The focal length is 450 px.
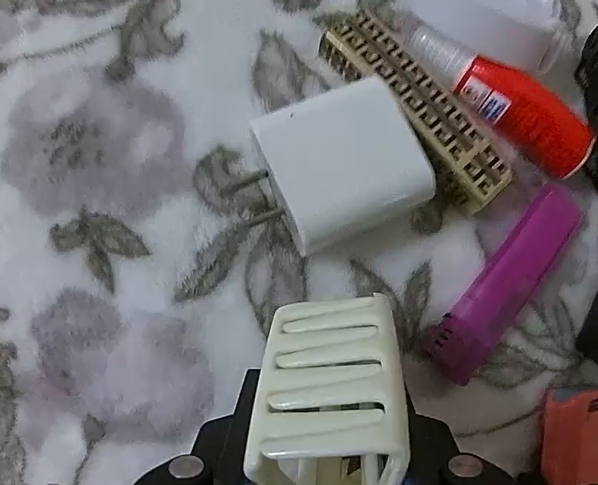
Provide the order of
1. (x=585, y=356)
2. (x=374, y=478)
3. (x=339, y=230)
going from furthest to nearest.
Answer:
(x=585, y=356)
(x=339, y=230)
(x=374, y=478)

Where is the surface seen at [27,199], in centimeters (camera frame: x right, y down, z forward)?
(-9.5, -1.6, 13.6)

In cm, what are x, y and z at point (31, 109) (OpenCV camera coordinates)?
(-10.0, -5.1, 14.1)

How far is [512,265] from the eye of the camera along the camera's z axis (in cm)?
13.7

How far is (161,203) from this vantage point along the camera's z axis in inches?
5.50

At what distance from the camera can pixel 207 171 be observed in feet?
0.47

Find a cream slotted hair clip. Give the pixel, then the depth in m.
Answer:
[332, 372], 0.088 m

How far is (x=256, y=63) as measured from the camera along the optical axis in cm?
15.0

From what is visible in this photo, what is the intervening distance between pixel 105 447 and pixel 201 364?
44 mm

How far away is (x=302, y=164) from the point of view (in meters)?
0.12

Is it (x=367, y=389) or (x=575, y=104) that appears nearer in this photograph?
(x=367, y=389)

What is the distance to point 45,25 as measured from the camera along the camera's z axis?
5.81 inches

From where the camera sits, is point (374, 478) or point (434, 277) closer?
point (374, 478)

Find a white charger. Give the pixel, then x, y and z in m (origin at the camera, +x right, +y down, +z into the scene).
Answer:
[342,160], at (0.012, -0.022, 0.120)

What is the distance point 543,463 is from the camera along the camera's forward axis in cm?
12.8

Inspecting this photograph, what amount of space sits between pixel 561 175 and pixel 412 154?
65mm

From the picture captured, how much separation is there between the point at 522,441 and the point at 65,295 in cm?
16.6

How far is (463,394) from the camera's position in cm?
13.7

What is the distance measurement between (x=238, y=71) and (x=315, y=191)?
62 millimetres

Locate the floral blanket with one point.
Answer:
(29, 133)
